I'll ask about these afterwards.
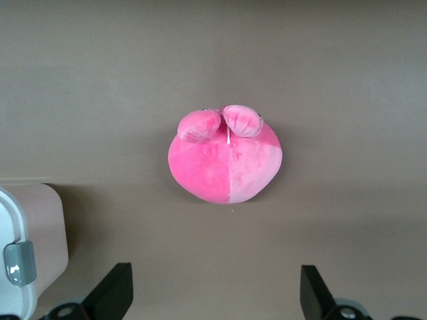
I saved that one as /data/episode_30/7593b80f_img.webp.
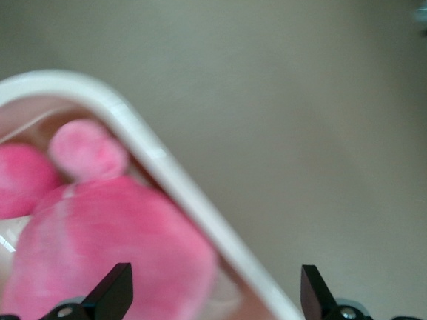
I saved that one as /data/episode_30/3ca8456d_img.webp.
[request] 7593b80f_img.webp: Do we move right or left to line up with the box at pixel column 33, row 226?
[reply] Left.
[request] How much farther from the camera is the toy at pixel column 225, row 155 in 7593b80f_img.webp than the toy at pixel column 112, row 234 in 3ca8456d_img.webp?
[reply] 7.4 inches.
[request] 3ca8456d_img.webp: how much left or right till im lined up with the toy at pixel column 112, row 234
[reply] Left 3.4 inches.
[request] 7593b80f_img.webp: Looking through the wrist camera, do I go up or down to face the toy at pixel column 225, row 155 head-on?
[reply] Up.
